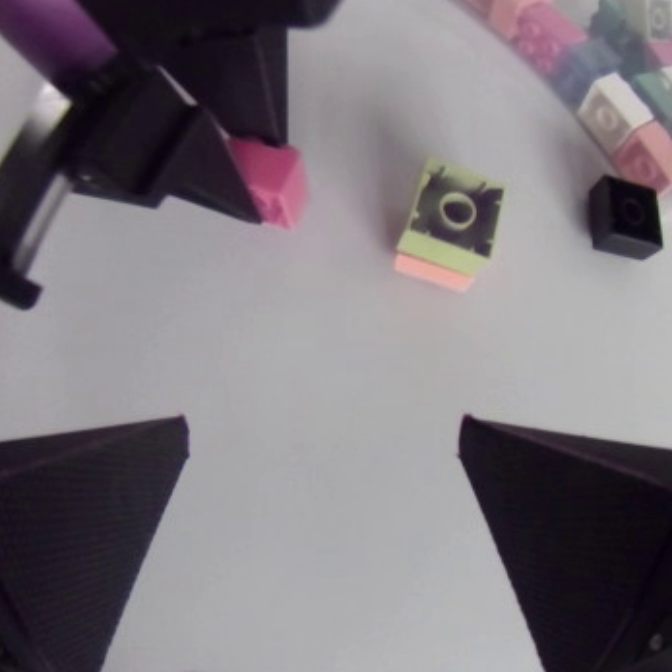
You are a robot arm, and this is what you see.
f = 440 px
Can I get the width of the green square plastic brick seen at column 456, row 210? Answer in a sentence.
The green square plastic brick seen at column 456, row 210 is roughly 3.0 centimeters across.
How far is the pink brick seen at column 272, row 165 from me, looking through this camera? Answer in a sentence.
The camera sees the pink brick seen at column 272, row 165 at a depth of 16.0 centimeters.
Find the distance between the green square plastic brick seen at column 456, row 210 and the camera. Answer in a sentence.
The camera is separated from the green square plastic brick seen at column 456, row 210 by 14.9 centimeters.
